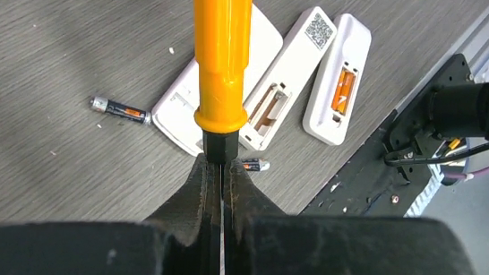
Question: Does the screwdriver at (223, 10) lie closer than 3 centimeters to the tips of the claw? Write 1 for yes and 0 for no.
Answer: 0

